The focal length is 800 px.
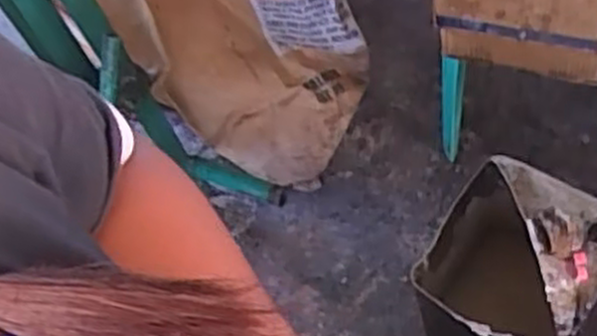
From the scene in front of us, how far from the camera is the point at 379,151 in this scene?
5.431ft

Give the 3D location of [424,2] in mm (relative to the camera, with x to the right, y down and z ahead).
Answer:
(289, -377, 1806)

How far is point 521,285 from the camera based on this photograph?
1.390m

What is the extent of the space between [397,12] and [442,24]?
2.708ft

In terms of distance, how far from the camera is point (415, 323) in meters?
1.424

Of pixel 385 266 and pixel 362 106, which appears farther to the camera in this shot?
pixel 362 106

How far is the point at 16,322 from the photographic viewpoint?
8.40 inches

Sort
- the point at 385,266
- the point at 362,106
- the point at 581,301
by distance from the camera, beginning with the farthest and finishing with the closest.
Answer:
1. the point at 362,106
2. the point at 385,266
3. the point at 581,301

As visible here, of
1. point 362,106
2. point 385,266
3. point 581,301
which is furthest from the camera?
point 362,106

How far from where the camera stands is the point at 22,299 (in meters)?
0.211

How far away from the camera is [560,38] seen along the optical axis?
102.4 cm

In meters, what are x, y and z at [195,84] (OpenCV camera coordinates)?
(-0.194, -0.159, 1.589)

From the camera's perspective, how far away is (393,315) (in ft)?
4.740

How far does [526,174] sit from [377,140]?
1.915 ft

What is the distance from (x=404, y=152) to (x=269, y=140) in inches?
10.91

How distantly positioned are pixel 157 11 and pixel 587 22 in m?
0.828

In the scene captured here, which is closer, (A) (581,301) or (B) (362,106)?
(A) (581,301)

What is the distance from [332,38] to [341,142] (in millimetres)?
221

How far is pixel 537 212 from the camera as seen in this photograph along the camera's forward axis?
41.05 inches

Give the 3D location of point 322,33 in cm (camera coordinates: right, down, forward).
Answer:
(5.1, -26.8, 161.0)

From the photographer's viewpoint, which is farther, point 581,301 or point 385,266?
point 385,266

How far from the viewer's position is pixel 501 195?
127.4 centimetres

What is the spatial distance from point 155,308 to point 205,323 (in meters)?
0.019
